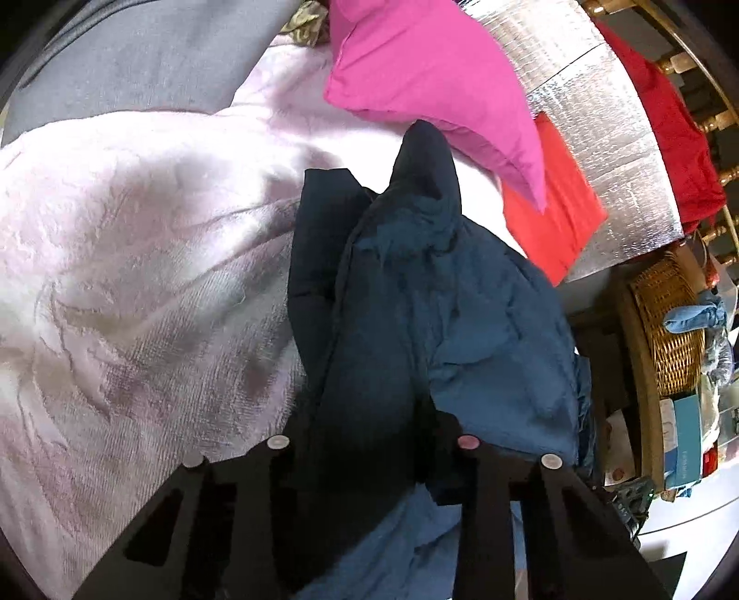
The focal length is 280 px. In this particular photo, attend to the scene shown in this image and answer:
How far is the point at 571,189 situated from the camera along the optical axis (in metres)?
0.58

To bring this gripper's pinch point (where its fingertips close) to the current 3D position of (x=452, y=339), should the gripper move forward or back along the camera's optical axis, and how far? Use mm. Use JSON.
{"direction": "forward", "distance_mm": 49}

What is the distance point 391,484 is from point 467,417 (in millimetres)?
109

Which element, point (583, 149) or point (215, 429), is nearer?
point (215, 429)

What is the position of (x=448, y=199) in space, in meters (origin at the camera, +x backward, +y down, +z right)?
(-0.153, -0.069, 0.046)

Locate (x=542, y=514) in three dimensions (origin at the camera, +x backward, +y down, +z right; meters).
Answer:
(-0.049, 0.051, 0.044)

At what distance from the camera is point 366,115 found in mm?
172

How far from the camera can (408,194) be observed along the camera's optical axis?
5.62 inches

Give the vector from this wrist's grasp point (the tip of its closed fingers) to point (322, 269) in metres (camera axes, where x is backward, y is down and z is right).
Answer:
(-0.006, -0.058, -0.023)

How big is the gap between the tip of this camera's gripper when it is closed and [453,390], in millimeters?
71

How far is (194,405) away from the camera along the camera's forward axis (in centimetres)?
10.9

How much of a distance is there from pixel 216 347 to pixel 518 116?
37.7 cm

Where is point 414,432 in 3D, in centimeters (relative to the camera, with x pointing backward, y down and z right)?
(-9.5, 4.1, 1.6)

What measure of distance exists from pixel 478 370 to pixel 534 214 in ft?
1.86

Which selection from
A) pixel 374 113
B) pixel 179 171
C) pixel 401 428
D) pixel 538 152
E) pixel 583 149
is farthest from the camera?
pixel 583 149

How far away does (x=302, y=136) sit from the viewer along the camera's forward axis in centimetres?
23.7

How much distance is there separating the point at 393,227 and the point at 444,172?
2.22 inches

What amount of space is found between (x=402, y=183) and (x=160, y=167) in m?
0.16

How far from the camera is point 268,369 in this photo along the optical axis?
0.14 m

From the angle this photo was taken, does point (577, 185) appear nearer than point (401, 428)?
No

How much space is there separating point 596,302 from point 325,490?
1256 millimetres

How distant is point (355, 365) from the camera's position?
0.10 m

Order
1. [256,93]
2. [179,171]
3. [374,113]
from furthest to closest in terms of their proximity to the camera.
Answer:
[256,93] > [374,113] > [179,171]

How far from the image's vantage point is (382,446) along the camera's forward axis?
88 millimetres

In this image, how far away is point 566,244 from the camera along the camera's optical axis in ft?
2.06

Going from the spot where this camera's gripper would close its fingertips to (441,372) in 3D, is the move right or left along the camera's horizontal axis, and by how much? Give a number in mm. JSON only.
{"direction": "right", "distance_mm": 46}

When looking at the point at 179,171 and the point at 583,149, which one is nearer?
the point at 179,171
